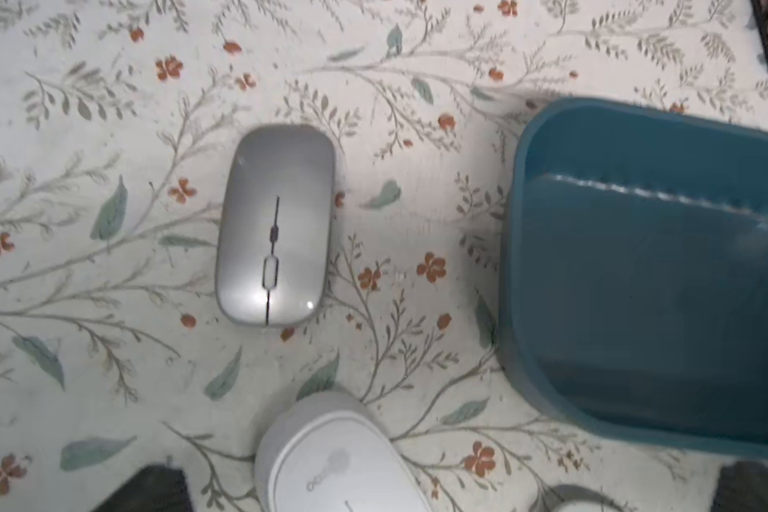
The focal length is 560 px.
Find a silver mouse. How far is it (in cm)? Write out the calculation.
Position in the image: (281, 173)
Opposite edges: (263, 325), (286, 124)
Span in the image = sqrt((286 - 263)**2 + (325 - 124)**2) = 202 px
Actual span ~ 10.4 cm
Distance from the camera = focal length * actual span / span in the image = 560 * 10.4 / 202 = 28.8 cm
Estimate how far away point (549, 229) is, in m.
0.34
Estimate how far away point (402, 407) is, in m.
0.28
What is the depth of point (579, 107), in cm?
30.6
